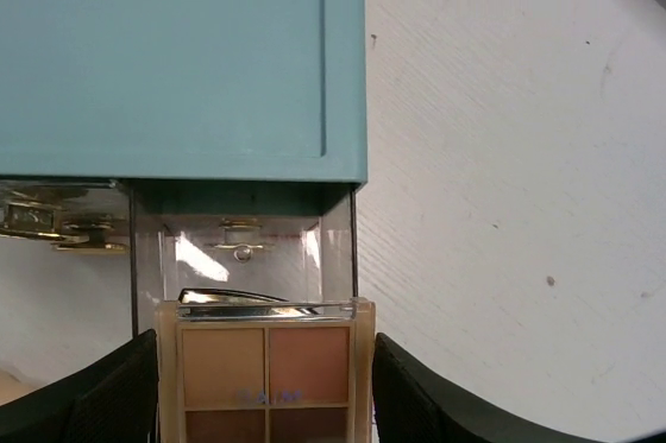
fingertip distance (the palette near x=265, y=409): 2.1 centimetres
